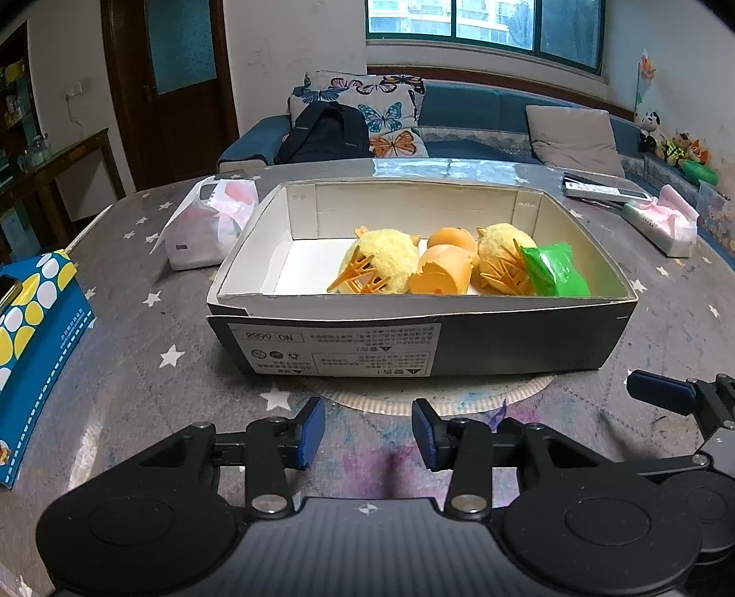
Q: Could you check which is nearer to the camera, the green packet located at (554,276) or the surface at (307,194)?
A: The green packet located at (554,276).
Q: distance camera the cardboard box located at (414,340)
Answer in inches.
A: 7.4in.
Q: At what distance from the camera does the surface at (199,73) appear, in inches?
A: 62.3in.
Q: Give an estimate of the distance between the cardboard box located at (414,340) and the green packet located at (554,276). Answer in inches.
A: 4.7in.
Q: how far away is the surface at (262,99) from the surface at (307,194)
Answer in inches.
A: 72.0in.
